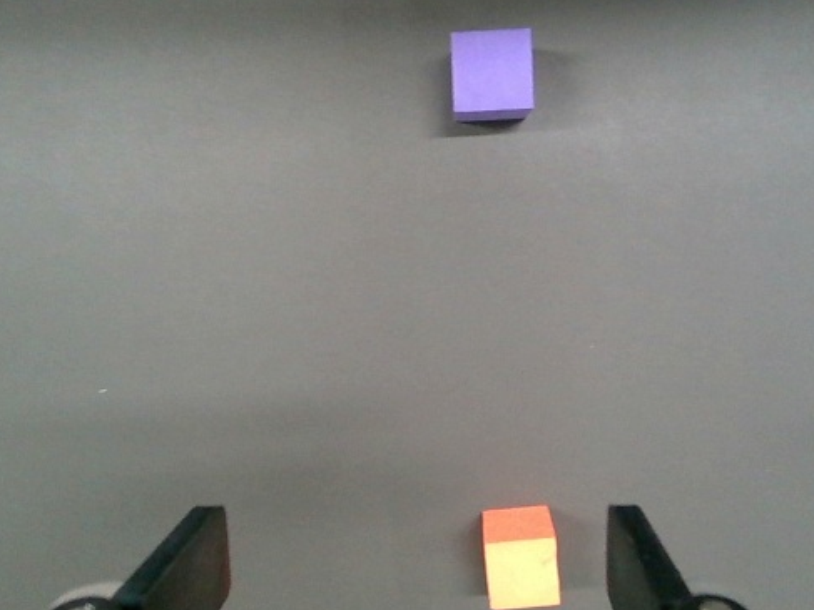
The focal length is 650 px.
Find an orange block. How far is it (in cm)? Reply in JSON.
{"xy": [520, 557], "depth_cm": 55.0}
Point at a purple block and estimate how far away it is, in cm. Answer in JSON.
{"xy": [492, 72], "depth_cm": 49.6}
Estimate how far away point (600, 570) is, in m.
0.612
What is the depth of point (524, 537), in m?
0.555
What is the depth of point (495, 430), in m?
0.596
